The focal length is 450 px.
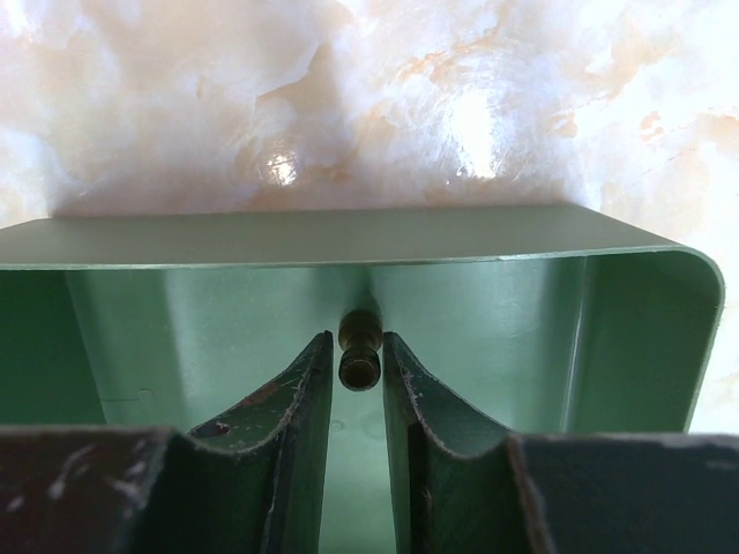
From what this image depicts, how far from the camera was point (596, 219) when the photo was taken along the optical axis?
5.09 inches

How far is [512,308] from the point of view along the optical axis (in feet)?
0.551

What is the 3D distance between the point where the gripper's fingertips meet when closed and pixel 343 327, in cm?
1.6

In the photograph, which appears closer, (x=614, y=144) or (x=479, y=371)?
(x=614, y=144)

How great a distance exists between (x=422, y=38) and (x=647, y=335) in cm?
11.1

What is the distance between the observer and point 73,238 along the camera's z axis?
125 millimetres

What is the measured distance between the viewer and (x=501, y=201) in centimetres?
15.5

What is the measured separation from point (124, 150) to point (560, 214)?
0.469 ft

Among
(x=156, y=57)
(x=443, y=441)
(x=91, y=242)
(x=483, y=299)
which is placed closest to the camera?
(x=443, y=441)

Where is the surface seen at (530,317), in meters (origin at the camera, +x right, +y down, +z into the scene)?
(0.060, 0.014, 0.169)

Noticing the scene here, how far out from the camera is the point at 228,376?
178 mm

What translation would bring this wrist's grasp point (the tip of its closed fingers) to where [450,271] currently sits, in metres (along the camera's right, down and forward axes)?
(0.033, -0.023, 0.014)

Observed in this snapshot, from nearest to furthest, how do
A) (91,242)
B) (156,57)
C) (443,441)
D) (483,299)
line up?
(443,441), (91,242), (156,57), (483,299)

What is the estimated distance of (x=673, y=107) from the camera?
0.144 m

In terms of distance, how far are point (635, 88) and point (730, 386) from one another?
12.6 centimetres

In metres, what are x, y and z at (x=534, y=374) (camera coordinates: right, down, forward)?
(0.065, 0.037, 0.178)

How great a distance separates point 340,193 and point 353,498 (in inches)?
5.28

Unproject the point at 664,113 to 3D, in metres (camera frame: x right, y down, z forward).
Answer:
(0.096, -0.054, 0.145)

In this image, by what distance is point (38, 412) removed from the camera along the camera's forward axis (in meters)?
0.148

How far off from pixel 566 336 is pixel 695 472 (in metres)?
0.149

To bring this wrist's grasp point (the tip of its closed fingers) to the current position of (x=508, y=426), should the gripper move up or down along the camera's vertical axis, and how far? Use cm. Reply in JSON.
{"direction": "down", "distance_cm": 4.0}

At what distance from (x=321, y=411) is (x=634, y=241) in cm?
8.3

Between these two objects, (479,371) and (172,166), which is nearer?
(172,166)

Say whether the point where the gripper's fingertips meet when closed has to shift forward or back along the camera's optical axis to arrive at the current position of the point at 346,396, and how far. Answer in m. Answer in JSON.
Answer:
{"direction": "forward", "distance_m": 0.032}

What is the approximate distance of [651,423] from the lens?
0.424 ft

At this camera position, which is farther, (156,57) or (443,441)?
(156,57)

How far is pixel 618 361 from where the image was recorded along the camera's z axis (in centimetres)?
14.7
